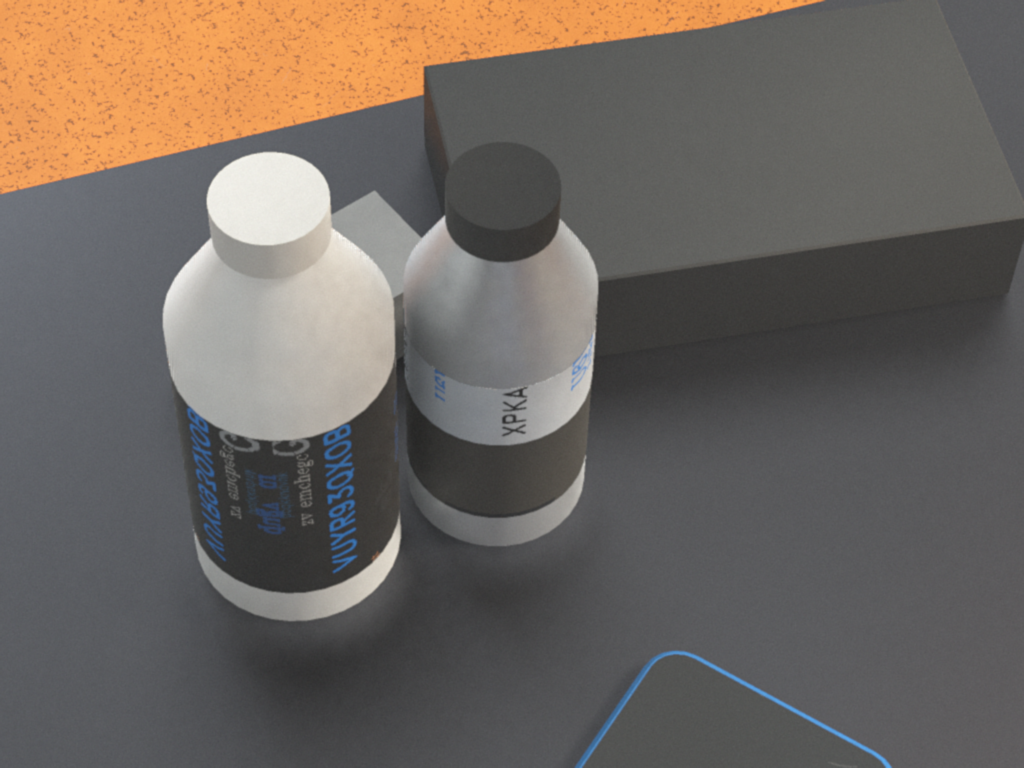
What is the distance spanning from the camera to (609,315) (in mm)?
754

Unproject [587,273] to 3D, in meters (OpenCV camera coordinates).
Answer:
(0.020, -0.030, 0.666)

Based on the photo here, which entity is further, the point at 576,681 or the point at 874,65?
the point at 874,65

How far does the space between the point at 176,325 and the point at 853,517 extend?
0.219m

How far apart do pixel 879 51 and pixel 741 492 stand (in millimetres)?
158

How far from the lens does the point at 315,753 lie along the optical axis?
2.251ft

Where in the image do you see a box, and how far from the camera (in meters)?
(754,168), 0.766 meters

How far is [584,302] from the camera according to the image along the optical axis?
26.08 inches

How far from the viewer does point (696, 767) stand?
677 mm

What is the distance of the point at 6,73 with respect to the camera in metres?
1.856

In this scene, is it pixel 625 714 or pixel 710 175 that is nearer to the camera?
pixel 625 714

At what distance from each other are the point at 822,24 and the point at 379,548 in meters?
0.235

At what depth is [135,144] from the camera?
181.7 centimetres

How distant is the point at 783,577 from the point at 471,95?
18.3 cm

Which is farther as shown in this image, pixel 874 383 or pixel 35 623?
pixel 874 383

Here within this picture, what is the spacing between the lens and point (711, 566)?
0.725m

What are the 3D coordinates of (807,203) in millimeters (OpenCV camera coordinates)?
(90, -55, 758)

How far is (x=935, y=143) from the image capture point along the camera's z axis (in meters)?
0.774
